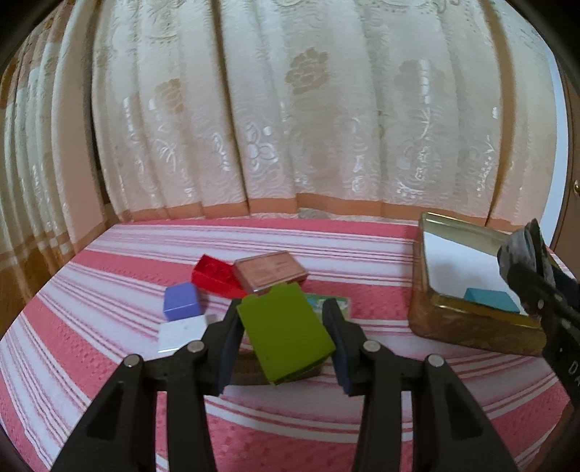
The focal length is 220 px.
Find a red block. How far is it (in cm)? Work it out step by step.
Pixel: (214, 274)
Edges: (215, 294), (227, 262)
Apparent span = sqrt((227 - 215)^2 + (294 - 262)^2) = 34 px
Physical span ≈ 3.7 cm
Distance from the camera = focal length * physical span / apparent span = 220 * 3.7 / 34 = 23.9 cm
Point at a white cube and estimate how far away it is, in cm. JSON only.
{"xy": [181, 332], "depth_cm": 16.7}
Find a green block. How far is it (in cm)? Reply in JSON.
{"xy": [285, 332], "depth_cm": 9.0}
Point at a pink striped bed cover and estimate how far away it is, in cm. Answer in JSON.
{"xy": [109, 363], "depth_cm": 14.8}
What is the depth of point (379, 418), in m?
0.043
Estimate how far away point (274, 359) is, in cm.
8.2
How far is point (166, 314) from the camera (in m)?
0.192
